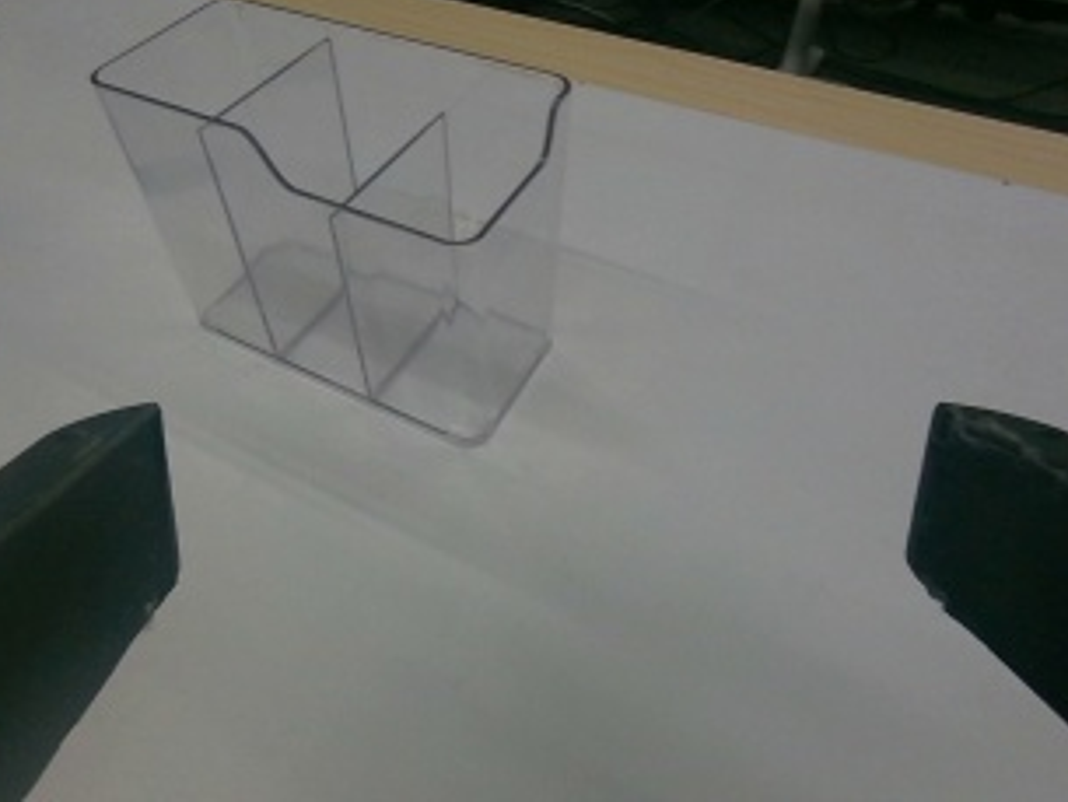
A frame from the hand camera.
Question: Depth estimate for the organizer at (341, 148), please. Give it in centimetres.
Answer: 25.2

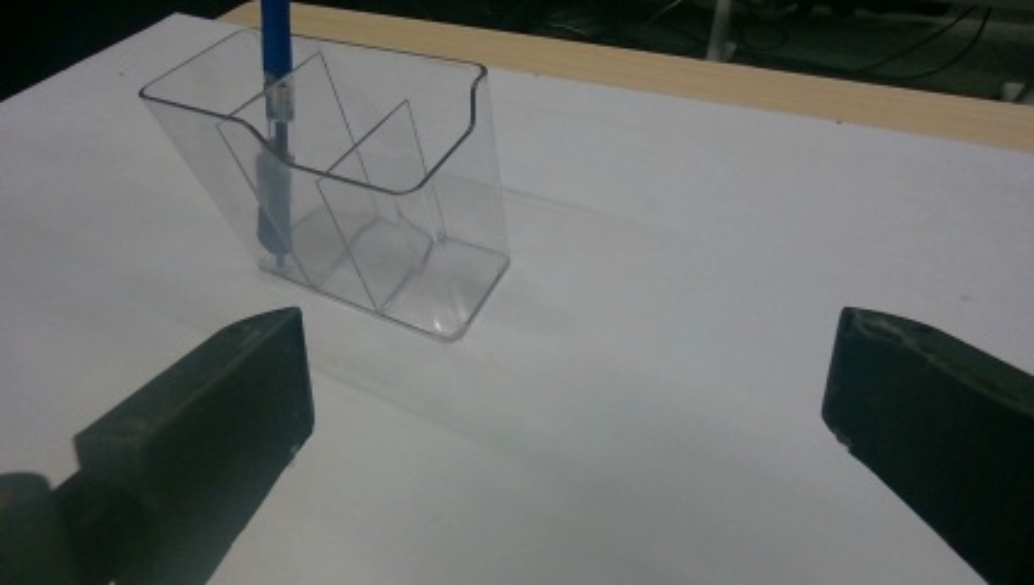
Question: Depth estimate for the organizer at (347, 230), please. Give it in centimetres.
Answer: 20.2

